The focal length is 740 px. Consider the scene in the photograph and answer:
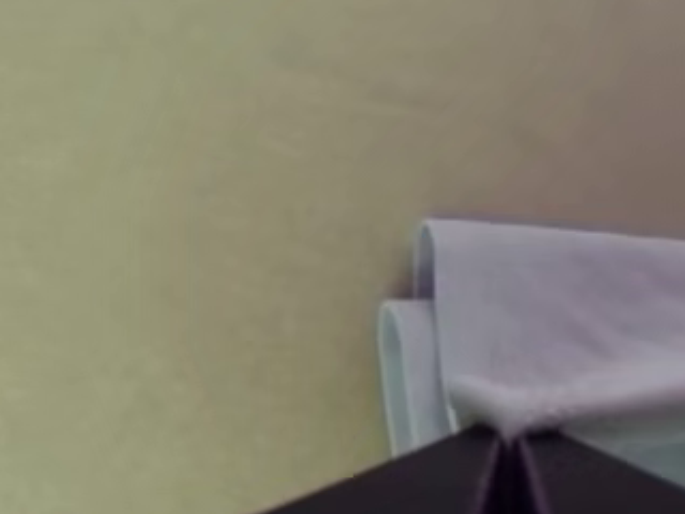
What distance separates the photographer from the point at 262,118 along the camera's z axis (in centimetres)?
21.0

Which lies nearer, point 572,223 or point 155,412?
point 155,412

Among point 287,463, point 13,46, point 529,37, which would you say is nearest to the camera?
point 287,463

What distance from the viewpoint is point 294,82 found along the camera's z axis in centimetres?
21.6

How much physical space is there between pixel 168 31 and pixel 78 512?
0.457ft

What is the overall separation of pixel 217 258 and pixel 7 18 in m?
0.11

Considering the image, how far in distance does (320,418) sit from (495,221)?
7.4 centimetres

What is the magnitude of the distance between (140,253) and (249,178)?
37mm

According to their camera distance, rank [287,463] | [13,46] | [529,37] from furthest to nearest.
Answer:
[529,37] > [13,46] > [287,463]

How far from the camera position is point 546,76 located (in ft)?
0.75

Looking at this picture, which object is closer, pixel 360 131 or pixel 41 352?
pixel 41 352

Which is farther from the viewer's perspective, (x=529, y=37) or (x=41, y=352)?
(x=529, y=37)

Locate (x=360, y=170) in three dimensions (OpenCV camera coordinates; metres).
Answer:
(0.005, -0.024, 0.209)

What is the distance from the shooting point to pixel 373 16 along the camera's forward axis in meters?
0.23

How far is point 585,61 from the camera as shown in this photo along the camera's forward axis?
0.23 meters

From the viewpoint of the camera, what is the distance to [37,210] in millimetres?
193

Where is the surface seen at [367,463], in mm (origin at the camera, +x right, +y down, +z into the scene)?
(5, 51, 180)

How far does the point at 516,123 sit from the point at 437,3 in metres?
0.05

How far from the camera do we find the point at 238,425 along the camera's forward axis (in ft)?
0.59

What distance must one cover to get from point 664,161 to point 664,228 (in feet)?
0.08

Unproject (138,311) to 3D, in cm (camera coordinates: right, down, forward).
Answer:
(-5.3, 1.4, 18.7)

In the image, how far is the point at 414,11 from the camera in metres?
0.23

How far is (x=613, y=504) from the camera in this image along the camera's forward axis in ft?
0.21
